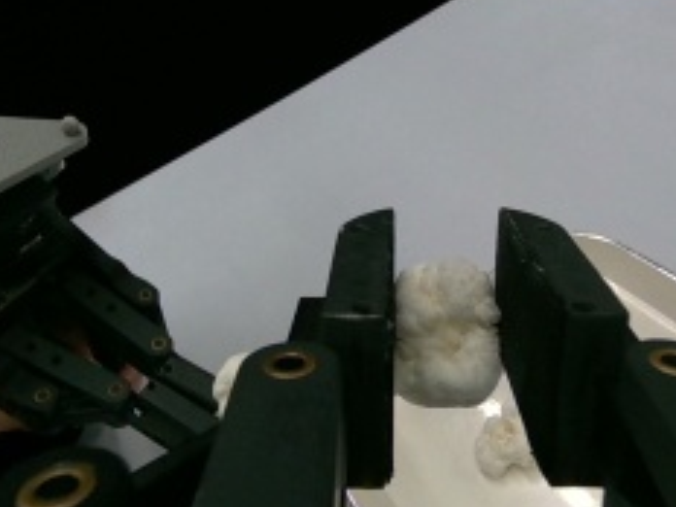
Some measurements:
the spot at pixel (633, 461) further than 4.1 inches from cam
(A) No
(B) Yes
A

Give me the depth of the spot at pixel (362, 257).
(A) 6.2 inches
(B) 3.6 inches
B

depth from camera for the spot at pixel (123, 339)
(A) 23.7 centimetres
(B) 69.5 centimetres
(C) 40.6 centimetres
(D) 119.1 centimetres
A

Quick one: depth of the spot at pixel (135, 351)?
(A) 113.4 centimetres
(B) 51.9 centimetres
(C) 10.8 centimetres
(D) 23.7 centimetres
D

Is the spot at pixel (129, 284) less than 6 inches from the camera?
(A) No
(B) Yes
A

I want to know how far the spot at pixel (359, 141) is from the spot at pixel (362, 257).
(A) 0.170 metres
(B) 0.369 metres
B

